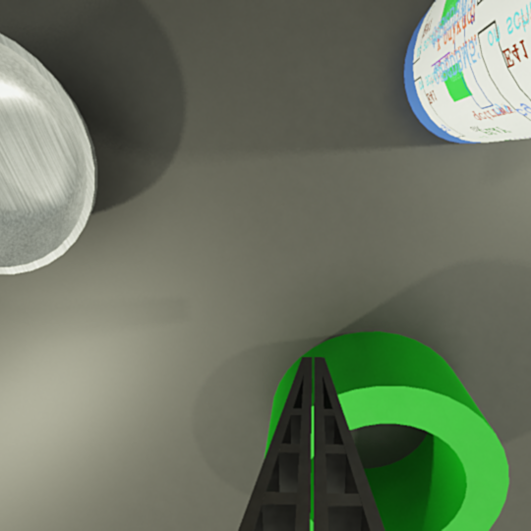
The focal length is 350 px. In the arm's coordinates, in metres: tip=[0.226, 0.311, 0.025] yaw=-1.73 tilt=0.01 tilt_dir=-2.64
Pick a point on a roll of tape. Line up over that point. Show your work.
Roll of tape: at (420, 399)
Spot straight below the gripper: (312, 294)
Offset right in the image: about 0.046 m
Offset up in the image: about -0.028 m
Image right, in the arm's axes = (cos(yaw), sin(yaw)) = (cos(-1.73), sin(-1.73)) = (-0.159, -0.987)
Image up, in the arm's axes = (-sin(yaw), cos(yaw)) = (0.987, -0.159)
Move = offset right * image right + offset up * image up = 0.046 * (-0.159, -0.987) + (-0.028) * (0.987, -0.159) = (-0.035, -0.041) m
Target = tip + move = (0.226, 0.311) + (-0.035, -0.041) = (0.191, 0.270) m
Distance to move = sqrt((-0.035)^2 + (-0.041)^2) = 0.054 m
Lined up already (within 0.02 m)? 0.054 >= 0.02, so no
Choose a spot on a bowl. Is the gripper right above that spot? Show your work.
Bowl: at (14, 157)
Spot straight below the gripper: (312, 294)
Offset right in the image: about -0.139 m
Offset up in the image: about 0.069 m
Image right, in the arm's axes = (cos(yaw), sin(yaw)) = (cos(-1.73), sin(-1.73)) = (-0.159, -0.987)
Image up, in the arm's axes = (-sin(yaw), cos(yaw)) = (0.987, -0.159)
Move = offset right * image right + offset up * image up = -0.139 * (-0.159, -0.987) + 0.069 * (0.987, -0.159) = (0.090, 0.126) m
Target = tip + move = (0.226, 0.311) + (0.090, 0.126) = (0.316, 0.437) m
Distance to move = sqrt(0.090^2 + 0.126^2) = 0.155 m
Lined up (within 0.02 m)? 0.155 >= 0.02, so no
